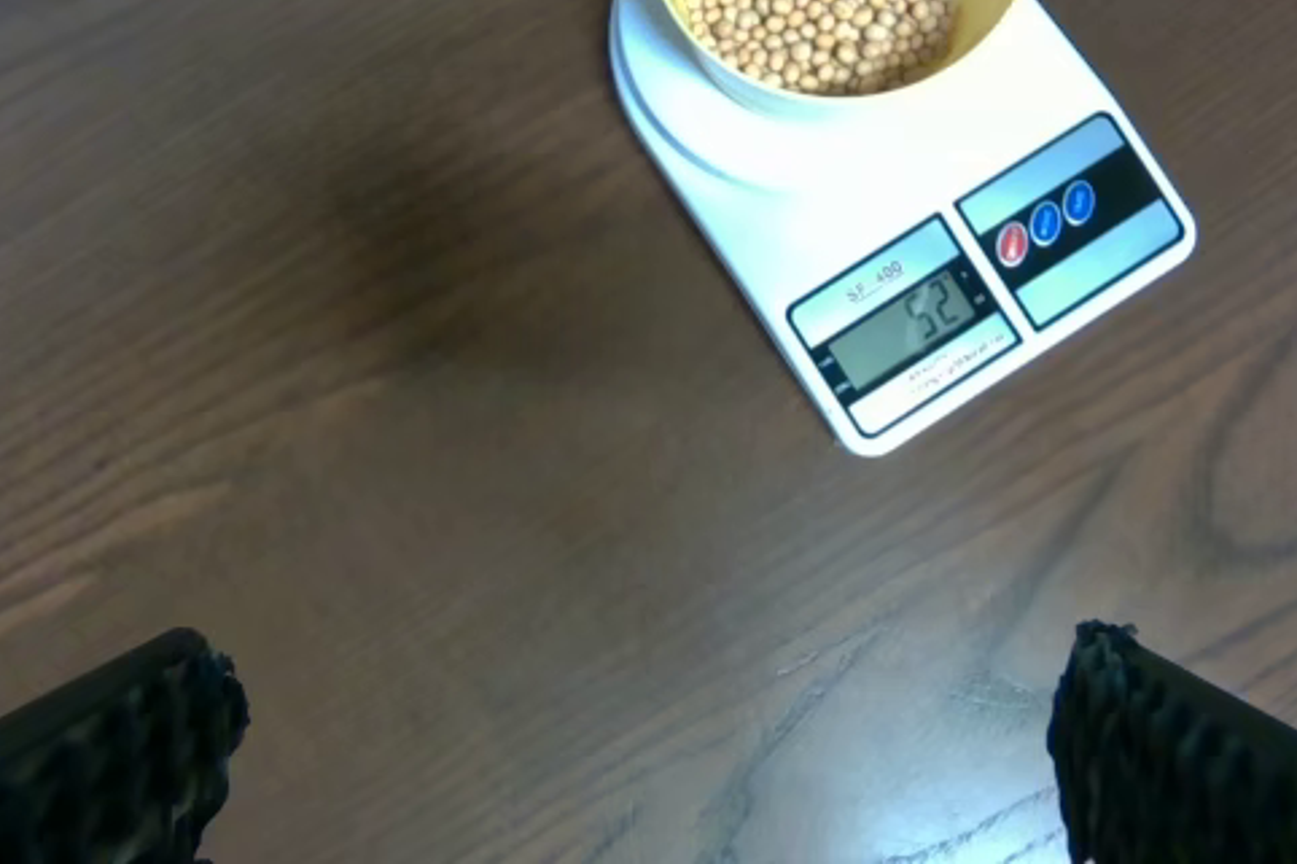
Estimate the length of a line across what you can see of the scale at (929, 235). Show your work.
Actual span ≈ 15.2 cm
Opposite edges: (706, 235), (1046, 12)
Apparent span = √((1046 - 706)² + (235 - 12)²) = 407 px
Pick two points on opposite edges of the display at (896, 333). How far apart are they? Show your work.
Actual span ≈ 5.2 cm
Opposite edges: (843, 368), (963, 290)
Apparent span = √((963 - 843)² + (368 - 290)²) = 143 px
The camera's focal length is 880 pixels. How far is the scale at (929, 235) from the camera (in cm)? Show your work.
Distance from the camera = focal length × actual span / apparent span = 880 × 15.2 / 407 = 32.9 cm
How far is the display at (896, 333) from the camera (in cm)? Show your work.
Distance from the camera = focal length × actual span / apparent span = 880 × 5.2 / 143 = 32.0 cm
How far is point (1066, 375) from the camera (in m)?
0.321
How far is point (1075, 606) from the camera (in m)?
0.307
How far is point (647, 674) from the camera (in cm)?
30.9
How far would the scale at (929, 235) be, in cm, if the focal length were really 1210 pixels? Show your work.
Distance from the camera = focal length × actual span / apparent span = 1210 × 15.2 / 407 = 45.2 cm
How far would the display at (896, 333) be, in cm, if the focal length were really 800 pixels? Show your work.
Distance from the camera = focal length × actual span / apparent span = 800 × 5.2 / 143 = 29.1 cm
